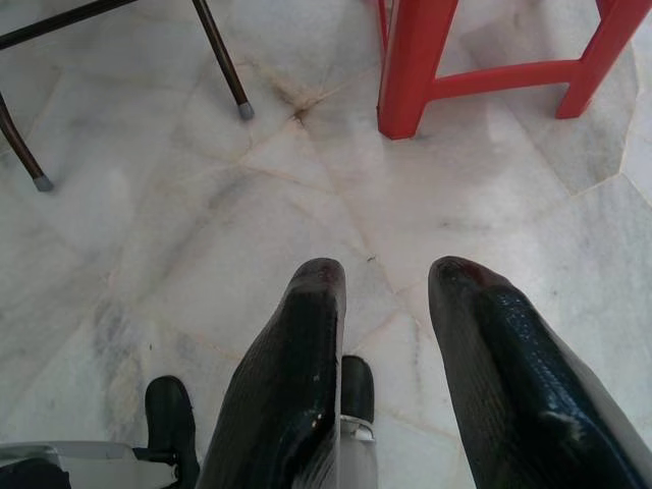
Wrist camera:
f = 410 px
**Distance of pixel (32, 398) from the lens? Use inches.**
I'd say 28 inches.

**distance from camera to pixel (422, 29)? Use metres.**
About 0.48 metres from the camera.

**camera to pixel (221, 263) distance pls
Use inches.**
Looks like 28 inches.

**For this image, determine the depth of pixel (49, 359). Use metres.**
It's about 0.71 metres away.

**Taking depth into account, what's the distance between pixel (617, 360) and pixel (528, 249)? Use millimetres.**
About 206 millimetres.

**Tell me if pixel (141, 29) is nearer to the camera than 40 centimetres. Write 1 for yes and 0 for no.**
0

